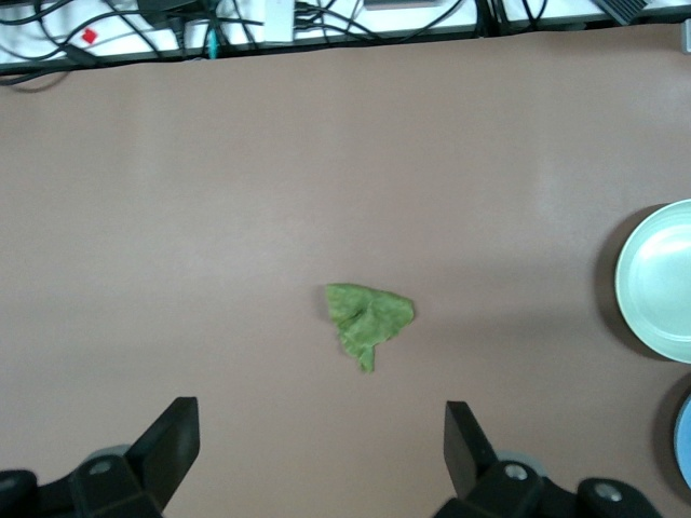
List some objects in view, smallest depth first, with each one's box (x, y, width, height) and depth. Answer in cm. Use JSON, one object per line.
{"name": "light green plate", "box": [615, 200, 76, 163], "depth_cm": 50.8}
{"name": "green cloth", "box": [326, 284, 89, 88], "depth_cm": 52.3}

